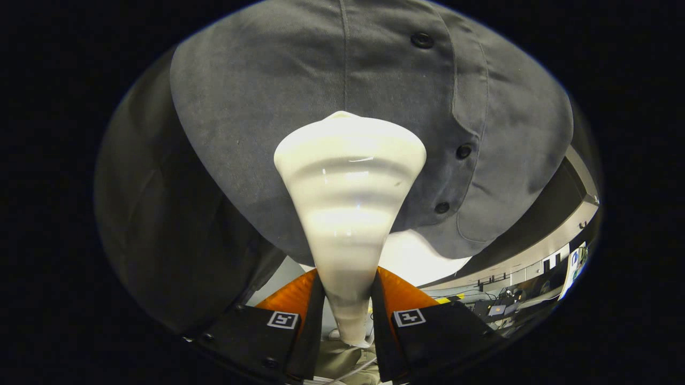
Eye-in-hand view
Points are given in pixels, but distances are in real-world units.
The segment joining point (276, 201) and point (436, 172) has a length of 14 cm.
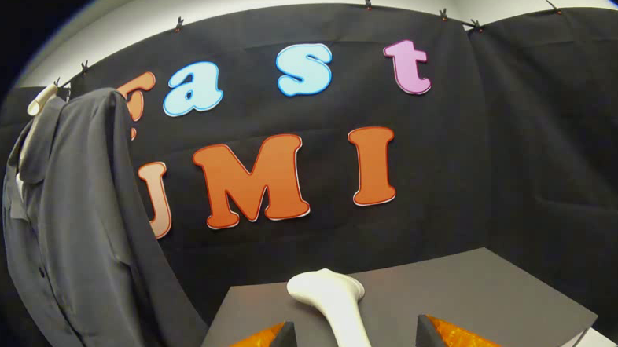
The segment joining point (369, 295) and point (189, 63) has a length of 105 cm.
